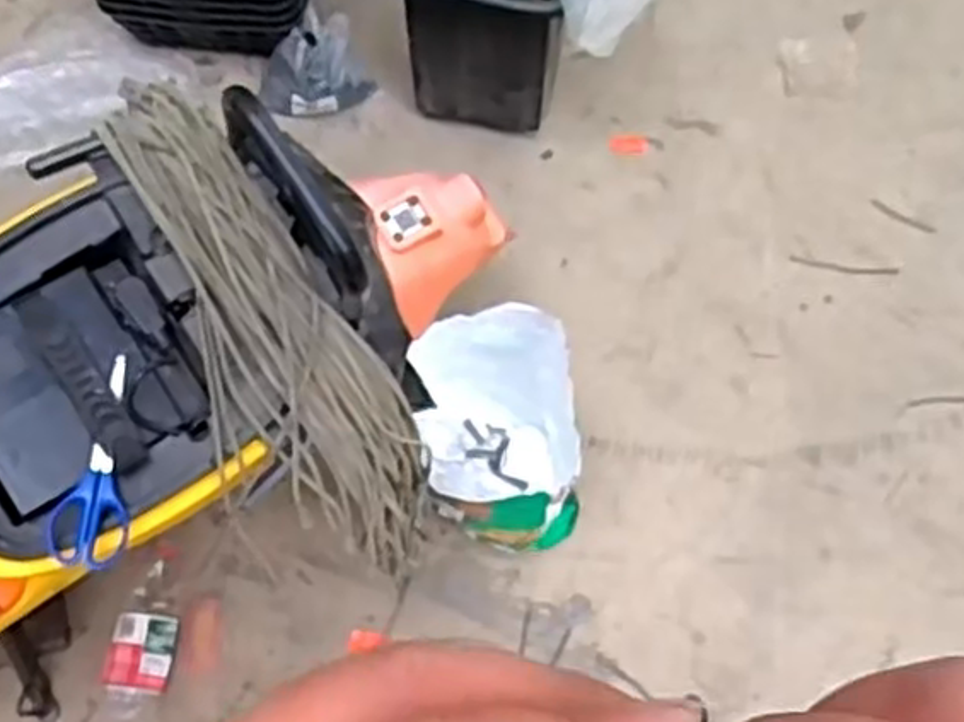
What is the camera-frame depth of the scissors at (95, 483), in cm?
87.2
